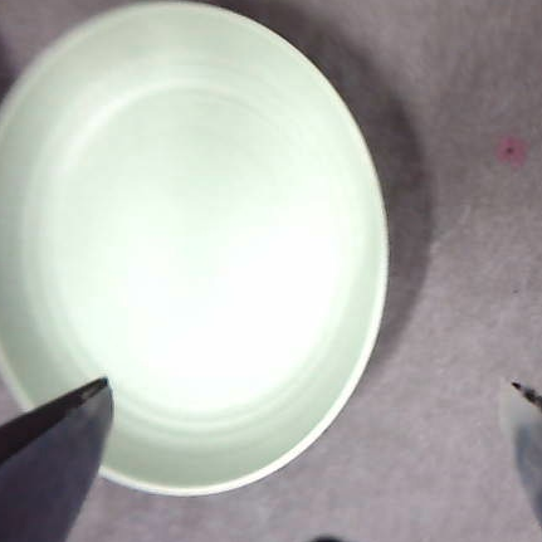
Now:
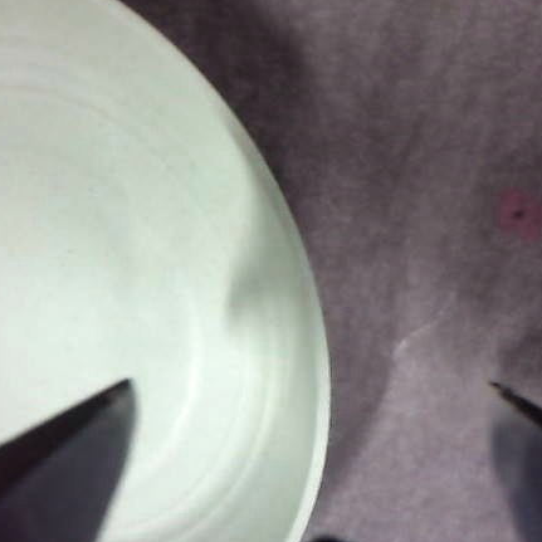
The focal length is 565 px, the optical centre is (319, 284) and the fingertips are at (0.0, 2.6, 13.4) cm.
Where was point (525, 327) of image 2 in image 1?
[516, 224]
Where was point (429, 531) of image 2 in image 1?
[456, 382]
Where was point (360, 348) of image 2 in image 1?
[407, 251]
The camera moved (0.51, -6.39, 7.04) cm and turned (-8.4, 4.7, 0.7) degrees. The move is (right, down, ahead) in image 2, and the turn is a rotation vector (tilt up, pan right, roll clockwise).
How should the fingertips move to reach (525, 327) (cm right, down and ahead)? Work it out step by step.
Match in image 1: (516, 224)
Lens distortion: small
Corrected for the turn = (516, 224) rotated by (8.4, -4.7, -0.7) degrees = (469, 139)
Parallax in y = 139 - 327 = -188 px
Pixels from centre = 139 - 284 = -145 px
Depth = (focal length * move down - pixels from centre * move ahead) / parallax = (565 * (-6.39) - (-145) * 7.04) / (-188) = (-3610.35 - (-1020.8)) / (-188) = -2589.55 / (-188) = 13.8 cm
Right of the camera = (x - centre x) * depth / focal length = (525 - 319) * 13.8 / 565 = 5.0 cm
Down from the camera = (y - centre y) * depth / focal length = (327 - 284) * 13.8 / 565 = 1.1 cm
Offset = (right, down, depth) - fingertips = (5.0, 1.1, 13.8) - (0.0, 2.6, 13.4) = (5.0, -1.5, 0.4) cm
Between the fingers? maybe
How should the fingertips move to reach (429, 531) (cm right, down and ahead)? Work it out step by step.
Match in image 1: (456, 382)
Lens distortion: small
Corrected for the turn = (456, 382) rotated by (8.4, -4.7, -0.7) degrees = (407, 296)
Parallax in y = 296 - 531 = -235 px
Pixels from centre = 296 - 284 = 12 px
Depth = (focal length * move down - pixels from centre * move ahead) / parallax = (565 * (-6.39) - 12 * 7.04) / (-235) = (-3610.35 - 84.48) / (-235) = -3694.83 / (-235) = 15.7 cm
Right of the camera = (x - centre x) * depth / focal length = (429 - 319) * 15.7 / 565 = 3.1 cm
Down from the camera = (y - centre y) * depth / focal length = (531 - 284) * 15.7 / 565 = 6.9 cm
Offset = (right, down, depth) - fingertips = (3.1, 6.9, 15.7) - (0.0, 2.6, 13.4) = (3.1, 4.3, 2.3) cm
Between the fingers? no
